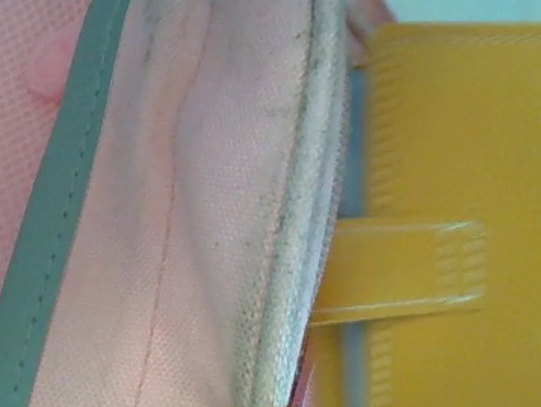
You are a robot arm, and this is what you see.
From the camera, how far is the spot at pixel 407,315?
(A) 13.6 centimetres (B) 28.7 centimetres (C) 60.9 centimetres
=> (A) 13.6 centimetres
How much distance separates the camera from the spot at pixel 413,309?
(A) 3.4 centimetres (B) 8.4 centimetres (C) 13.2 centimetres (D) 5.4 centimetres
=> (C) 13.2 centimetres
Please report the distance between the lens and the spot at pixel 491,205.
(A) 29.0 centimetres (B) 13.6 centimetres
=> (B) 13.6 centimetres
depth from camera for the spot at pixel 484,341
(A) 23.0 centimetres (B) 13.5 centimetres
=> (B) 13.5 centimetres
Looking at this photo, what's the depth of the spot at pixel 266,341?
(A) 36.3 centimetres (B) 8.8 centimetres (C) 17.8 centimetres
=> (B) 8.8 centimetres
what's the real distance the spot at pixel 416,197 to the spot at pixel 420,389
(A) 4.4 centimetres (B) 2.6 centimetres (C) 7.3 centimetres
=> (A) 4.4 centimetres
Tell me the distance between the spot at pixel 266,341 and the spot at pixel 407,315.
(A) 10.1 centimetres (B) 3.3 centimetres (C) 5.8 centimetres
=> (C) 5.8 centimetres
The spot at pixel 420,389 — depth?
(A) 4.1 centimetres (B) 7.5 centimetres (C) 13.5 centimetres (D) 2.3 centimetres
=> (C) 13.5 centimetres
